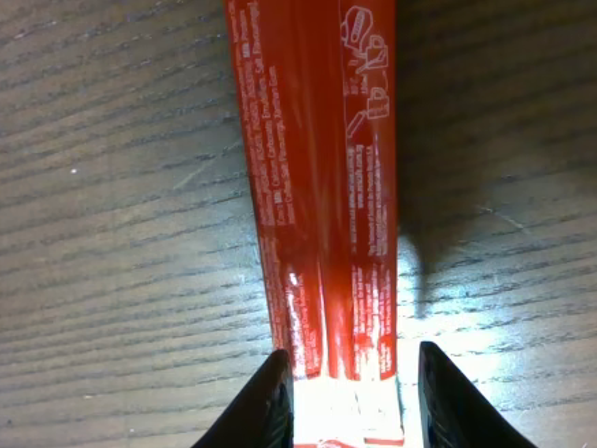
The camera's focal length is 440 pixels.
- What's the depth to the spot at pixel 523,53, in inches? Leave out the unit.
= 3.0
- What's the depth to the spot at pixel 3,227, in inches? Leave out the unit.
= 4.5
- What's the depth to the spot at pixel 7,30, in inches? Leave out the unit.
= 3.7
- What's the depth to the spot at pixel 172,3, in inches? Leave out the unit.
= 3.3
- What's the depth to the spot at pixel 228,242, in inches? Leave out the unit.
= 4.1
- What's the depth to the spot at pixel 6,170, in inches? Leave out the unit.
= 4.2
